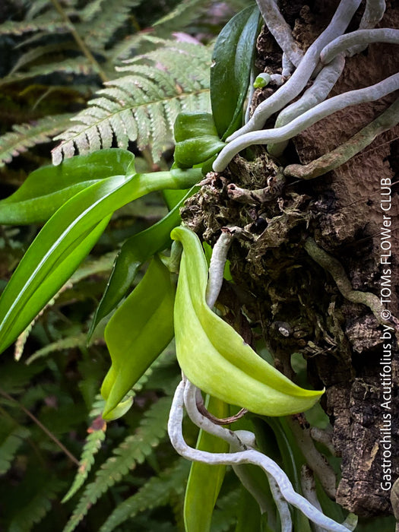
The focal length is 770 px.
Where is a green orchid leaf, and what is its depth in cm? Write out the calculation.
Position in the image: (224, 347)
Opposite edges: (171, 235), (271, 414)
Span in pixels = √((271 - 171)² + (414 - 235)²) = 205 px
Physical span ≈ 11.0 cm
Depth = focal length · physical span / span in pixels = 770 · 11.0 / 205 = 41.3 cm
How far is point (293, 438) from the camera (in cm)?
48.8
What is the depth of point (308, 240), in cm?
44.8
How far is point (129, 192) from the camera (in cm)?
50.1
